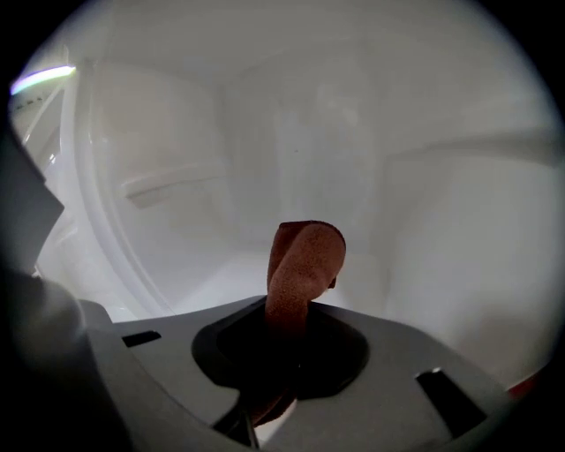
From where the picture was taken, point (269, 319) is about 8 cm away.
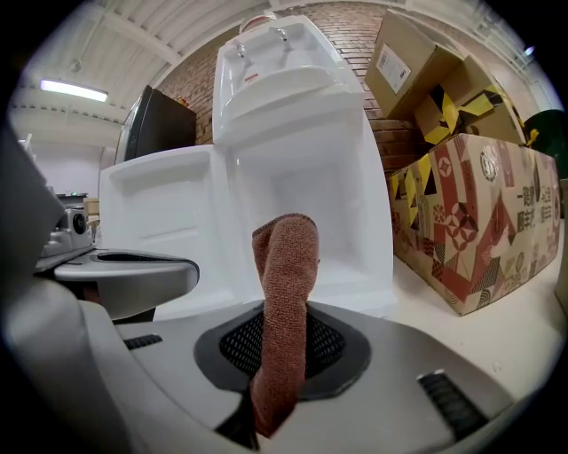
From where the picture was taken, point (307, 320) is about 8 cm away.
